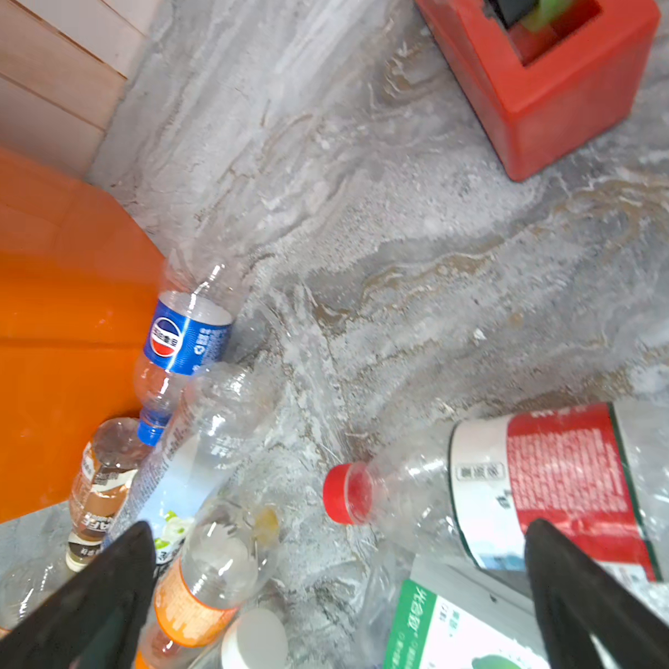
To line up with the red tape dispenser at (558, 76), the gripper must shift right.
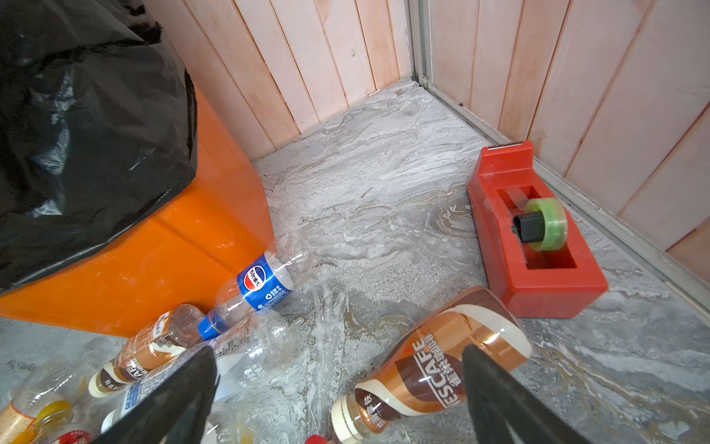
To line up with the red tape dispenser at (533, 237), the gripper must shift right.
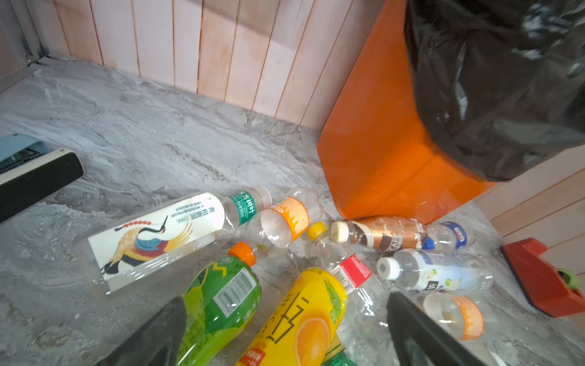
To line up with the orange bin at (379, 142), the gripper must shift right.
